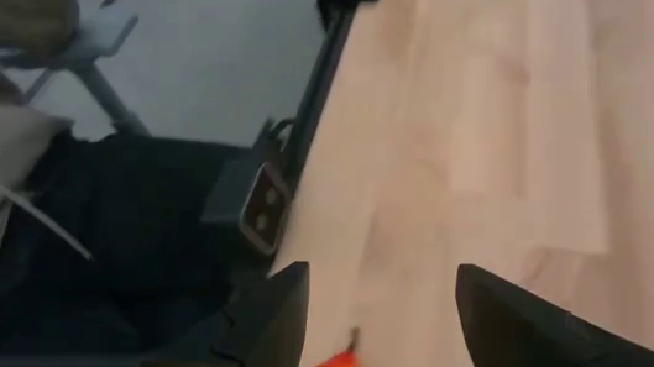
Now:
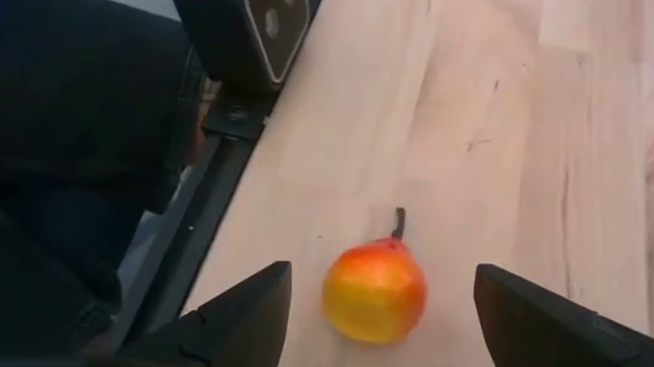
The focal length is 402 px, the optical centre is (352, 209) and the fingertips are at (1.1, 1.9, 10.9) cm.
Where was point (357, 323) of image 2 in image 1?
out of view
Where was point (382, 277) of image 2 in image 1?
out of view
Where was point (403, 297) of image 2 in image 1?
out of view
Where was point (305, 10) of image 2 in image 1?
[285, 198]
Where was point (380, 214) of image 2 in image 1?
[341, 334]
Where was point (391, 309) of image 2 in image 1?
out of view
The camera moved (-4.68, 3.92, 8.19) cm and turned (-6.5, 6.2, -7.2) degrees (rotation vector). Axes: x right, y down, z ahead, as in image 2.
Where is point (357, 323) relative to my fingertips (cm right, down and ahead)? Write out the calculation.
In image 1: out of view, so can't triangulate
Estimated depth ≈ 11.3 cm
Right of the camera = (x − centre x) × depth ÷ focal length = (357 − 352) × 11.3 ÷ 402 = 0.1 cm
Down from the camera = (y − centre y) × depth ÷ focal length = (323 − 209) × 11.3 ÷ 402 = 3.2 cm
From the fingertips = (right, down, depth) − fingertips = (0.1, 3.2, 11.3) − (1.1, 1.9, 10.9) = (-1.0, 1.3, 0.4) cm
If I closed now, would that point be between the fingertips? maybe
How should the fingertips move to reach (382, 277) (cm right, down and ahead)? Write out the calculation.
In image 1: out of view, so can't triangulate
Estimated depth ≈ 11.2 cm
Right of the camera = (x − centre x) × depth ÷ focal length = (382 − 352) × 11.2 ÷ 402 = 0.8 cm
Down from the camera = (y − centre y) × depth ÷ focal length = (277 − 209) × 11.2 ÷ 402 = 1.9 cm
From the fingertips = (right, down, depth) − fingertips = (0.8, 1.9, 11.2) − (1.1, 1.9, 10.9) = (-0.3, 0.0, 0.3) cm
If I closed now, would that point be between the fingertips? yes
